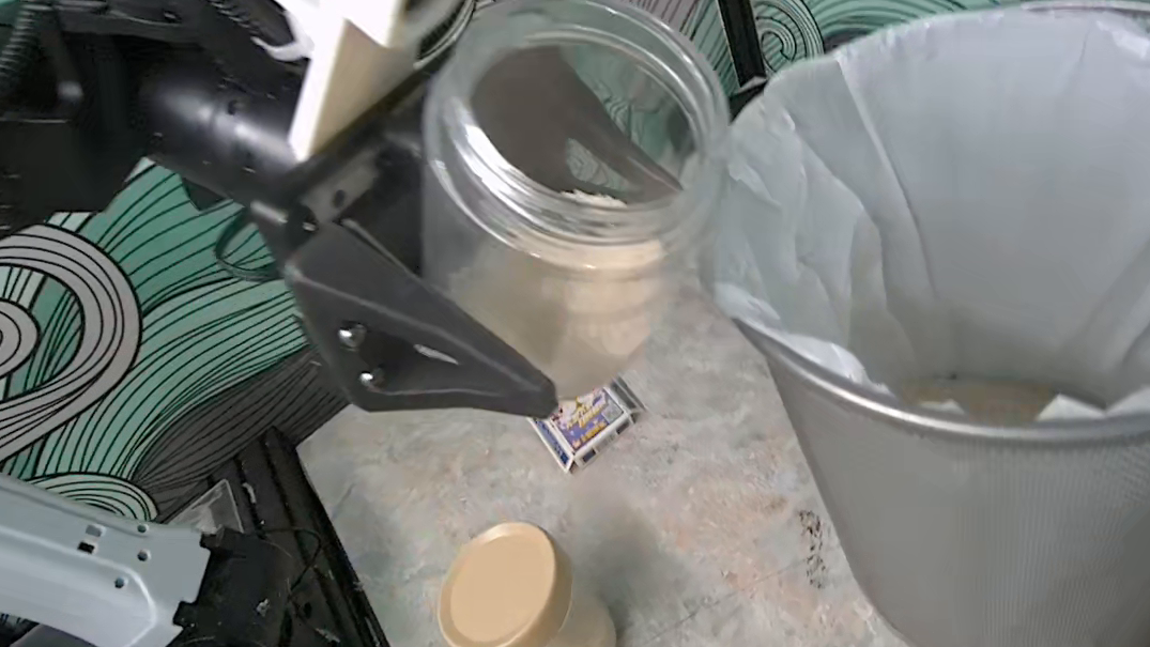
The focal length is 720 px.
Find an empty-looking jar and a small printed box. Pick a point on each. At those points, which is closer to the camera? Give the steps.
Empty-looking jar: at (526, 625), depth ≈ 42.2 cm
Small printed box: at (591, 419), depth ≈ 64.2 cm
Compare the depths: 42.2 < 64.2
Closer: empty-looking jar
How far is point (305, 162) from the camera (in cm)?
22.6
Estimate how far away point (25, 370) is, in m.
0.652
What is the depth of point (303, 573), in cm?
65.0
